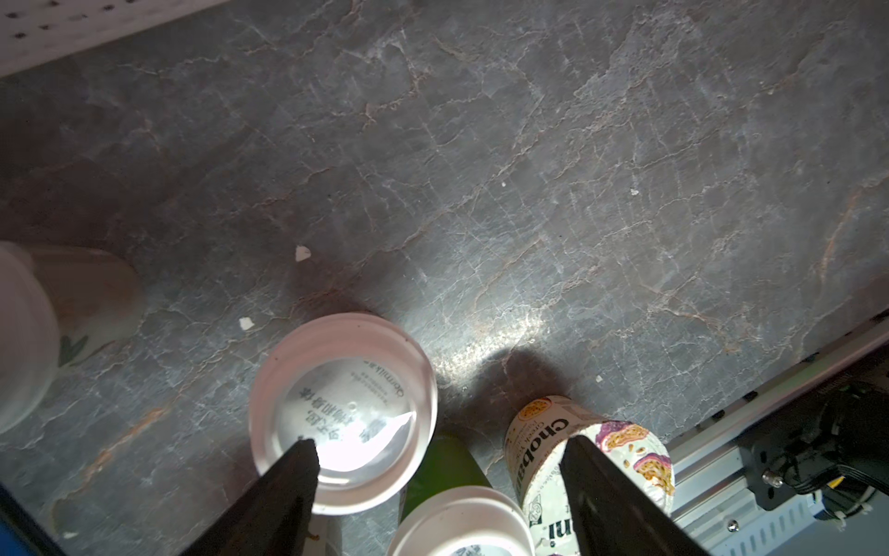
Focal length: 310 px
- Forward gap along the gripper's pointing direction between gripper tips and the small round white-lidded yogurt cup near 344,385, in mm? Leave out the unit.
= 24
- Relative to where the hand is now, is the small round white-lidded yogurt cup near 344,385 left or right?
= left
